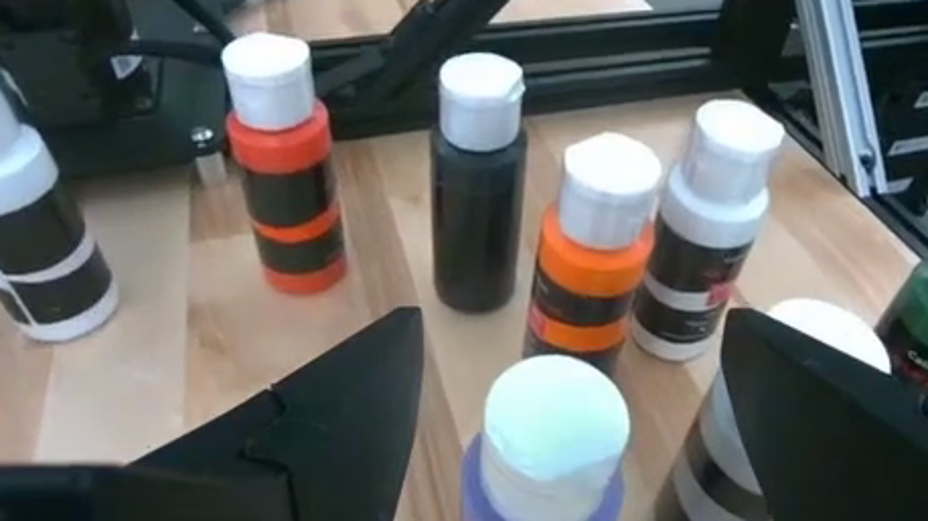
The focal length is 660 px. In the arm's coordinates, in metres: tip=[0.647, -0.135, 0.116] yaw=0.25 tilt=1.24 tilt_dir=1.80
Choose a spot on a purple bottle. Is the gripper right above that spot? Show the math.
Purple bottle: at (544, 465)
Spot straight below the gripper: (577, 404)
Offset right in the image ≈ -0.007 m
Offset up in the image ≈ -0.012 m
Image right, in the arm's axes = (cos(yaw), sin(yaw)) = (cos(0.25), sin(0.25)) = (0.969, 0.247)
Image up, in the arm's axes = (-sin(yaw), cos(yaw)) = (-0.247, 0.969)
Move = offset right × image right + offset up × image up = -0.007 × (0.969, 0.247) + (-0.012) × (-0.247, 0.969) = (-0.004, -0.013) m
New position = tip + move = (0.647, -0.135) + (-0.004, -0.013) = (0.643, -0.148) m
Length of the move = √((-0.004)² + (-0.013)²) = 0.014 m
Lined up (within 0.02 m)? 0.014 < 0.02, so yes
